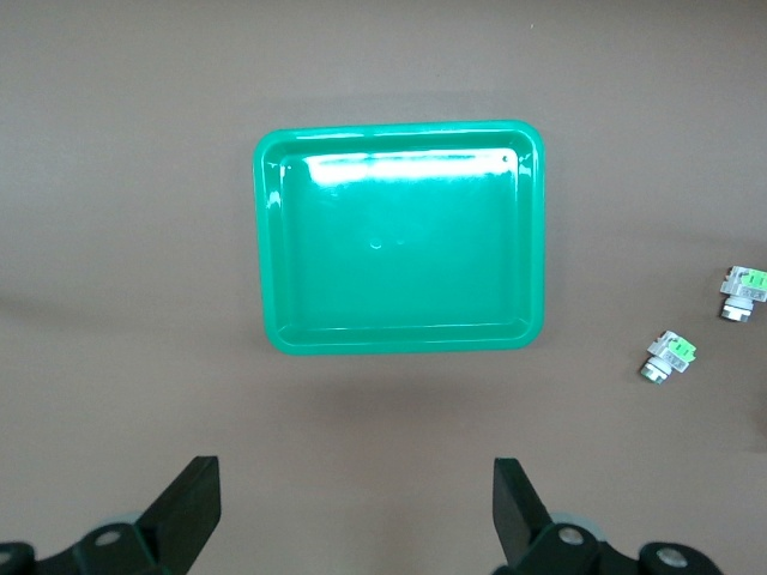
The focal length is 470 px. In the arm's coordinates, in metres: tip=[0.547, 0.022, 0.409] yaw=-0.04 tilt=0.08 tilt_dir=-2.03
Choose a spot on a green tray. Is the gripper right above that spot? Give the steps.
Green tray: pixel (400, 232)
Spot straight below the gripper: (390, 287)
Offset right in the picture ≈ 0.012 m
Offset up in the picture ≈ 0.067 m
Picture right, in the arm's axes = (cos(yaw), sin(yaw)) = (cos(-0.04), sin(-0.04)) = (0.999, -0.040)
Picture up, in the arm's axes = (-sin(yaw), cos(yaw)) = (0.040, 0.999)
Move = offset right × picture right + offset up × picture up = 0.012 × (0.999, -0.040) + 0.067 × (0.040, 0.999) = (0.015, 0.066) m
Target = tip + move = (0.547, 0.022) + (0.015, 0.066) = (0.562, 0.088) m
Distance to move = √(0.015² + 0.066²) = 0.068 m
Lined up (within 0.02 m)? 0.068 ≥ 0.02, so no
